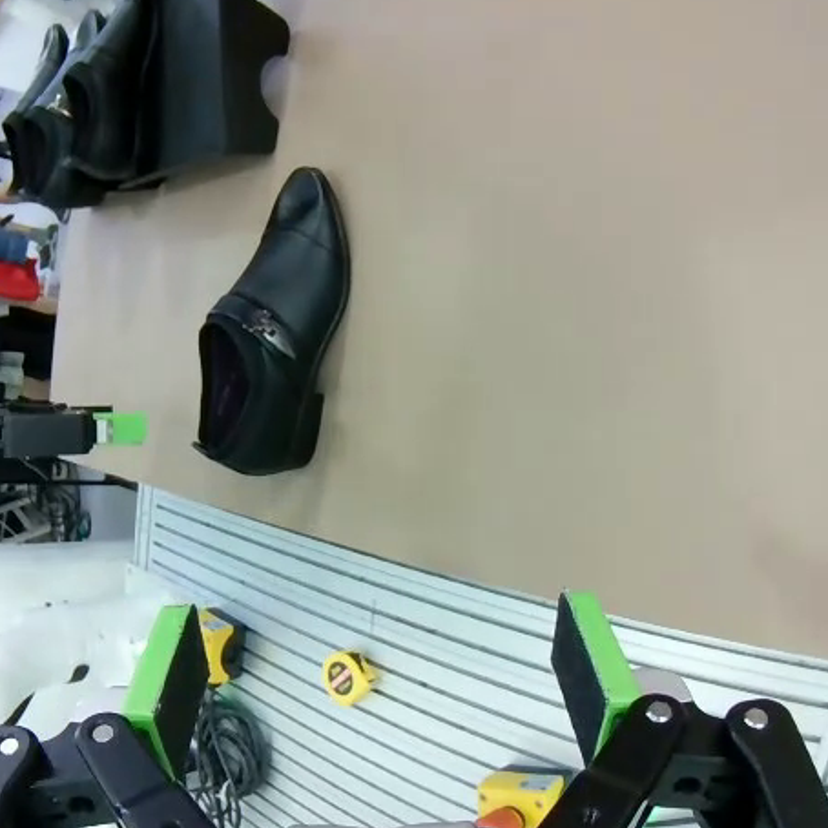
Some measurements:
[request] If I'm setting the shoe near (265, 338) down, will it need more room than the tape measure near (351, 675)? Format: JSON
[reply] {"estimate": "yes"}
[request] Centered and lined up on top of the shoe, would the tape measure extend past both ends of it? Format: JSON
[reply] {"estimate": "no"}
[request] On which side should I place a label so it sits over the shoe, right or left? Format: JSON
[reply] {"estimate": "left"}
